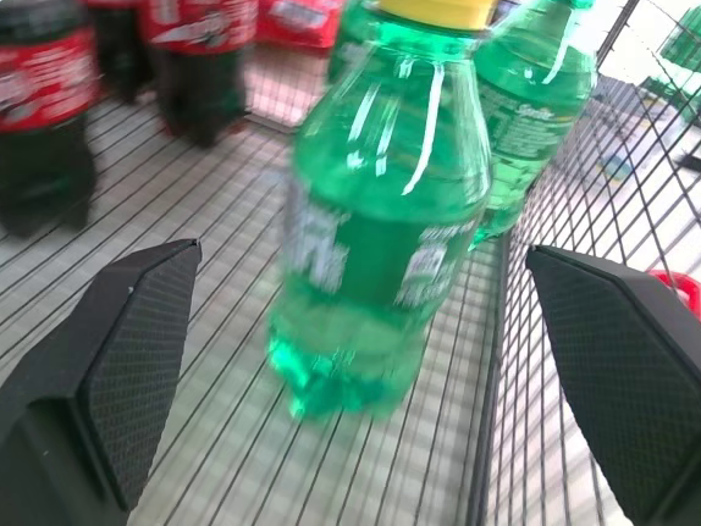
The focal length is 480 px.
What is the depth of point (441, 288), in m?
0.156
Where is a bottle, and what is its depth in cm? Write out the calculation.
Position in the image: (391, 171)
Endpoints: (292, 166), (488, 193)
Span in pixels = √((488 - 292)² + (193 - 166)²) = 198 px
True span ≈ 5.7 cm
Distance = focal length · true span / span in pixels = 480 · 5.7 / 198 = 13.8 cm
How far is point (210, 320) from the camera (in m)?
0.225
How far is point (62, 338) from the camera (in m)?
0.063
